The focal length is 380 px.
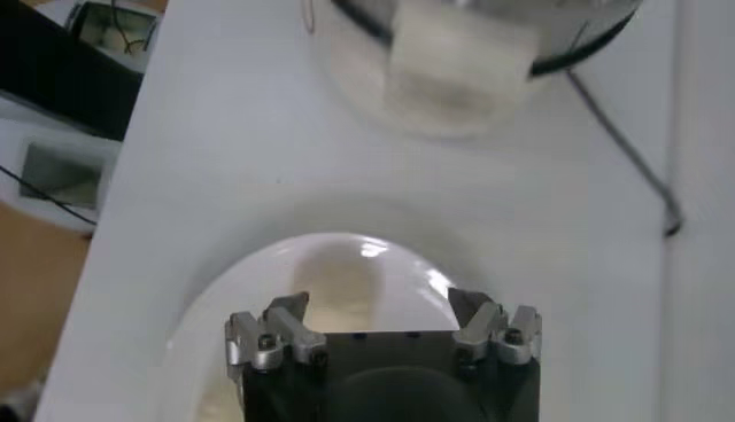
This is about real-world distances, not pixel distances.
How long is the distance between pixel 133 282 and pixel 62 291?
877 mm

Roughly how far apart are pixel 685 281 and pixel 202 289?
517 millimetres

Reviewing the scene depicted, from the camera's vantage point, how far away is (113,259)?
359 millimetres

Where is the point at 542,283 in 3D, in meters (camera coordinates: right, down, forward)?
(0.183, 0.070, 0.401)

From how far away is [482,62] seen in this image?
21.4 centimetres

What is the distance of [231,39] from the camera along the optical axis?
407 mm

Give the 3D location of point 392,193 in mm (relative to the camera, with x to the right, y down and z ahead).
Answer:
(23, -26, 400)

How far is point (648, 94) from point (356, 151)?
1.197ft

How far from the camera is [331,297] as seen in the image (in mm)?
366

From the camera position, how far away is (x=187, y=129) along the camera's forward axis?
1.268 ft

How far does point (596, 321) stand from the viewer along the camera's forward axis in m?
0.40

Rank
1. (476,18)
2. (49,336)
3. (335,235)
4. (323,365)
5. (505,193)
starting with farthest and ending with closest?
(49,336) > (505,193) > (335,235) > (476,18) > (323,365)

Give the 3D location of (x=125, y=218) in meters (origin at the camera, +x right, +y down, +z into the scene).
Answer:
(-0.238, 0.001, 0.366)

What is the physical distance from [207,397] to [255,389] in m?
0.25

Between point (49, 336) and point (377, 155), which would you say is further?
point (49, 336)

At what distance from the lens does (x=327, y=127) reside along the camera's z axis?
1.324ft

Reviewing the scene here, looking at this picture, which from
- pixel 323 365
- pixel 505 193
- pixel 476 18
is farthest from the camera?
pixel 505 193

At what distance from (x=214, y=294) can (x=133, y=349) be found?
0.10 metres

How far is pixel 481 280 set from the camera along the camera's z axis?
0.39 m

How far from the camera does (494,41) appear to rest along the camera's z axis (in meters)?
0.21

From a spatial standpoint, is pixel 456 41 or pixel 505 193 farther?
pixel 505 193

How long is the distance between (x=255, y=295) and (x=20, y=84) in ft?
2.28

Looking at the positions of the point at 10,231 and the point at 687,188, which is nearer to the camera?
the point at 687,188
